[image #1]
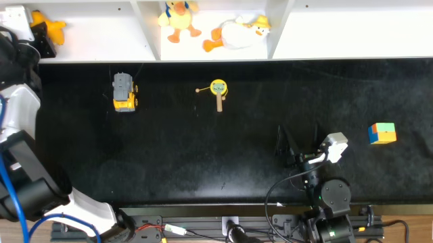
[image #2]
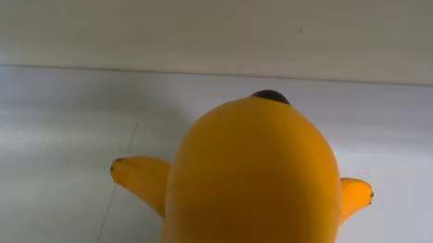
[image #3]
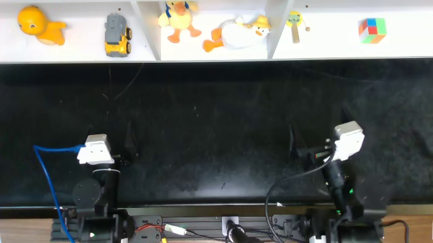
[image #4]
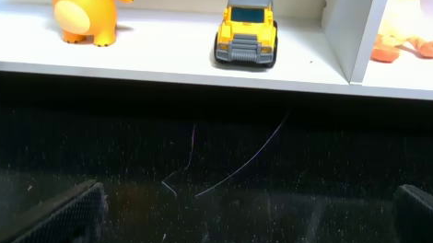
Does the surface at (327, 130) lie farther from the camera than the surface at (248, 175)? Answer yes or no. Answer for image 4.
Yes.
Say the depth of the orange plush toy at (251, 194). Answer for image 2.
69 mm.
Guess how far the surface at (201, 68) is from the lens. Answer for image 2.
224 mm, roughly.
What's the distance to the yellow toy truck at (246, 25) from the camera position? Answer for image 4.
Roughly 281 mm from the viewpoint.
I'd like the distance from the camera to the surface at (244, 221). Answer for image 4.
Estimated at 268 mm.
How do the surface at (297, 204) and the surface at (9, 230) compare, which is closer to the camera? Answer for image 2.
I'd say the surface at (297, 204).
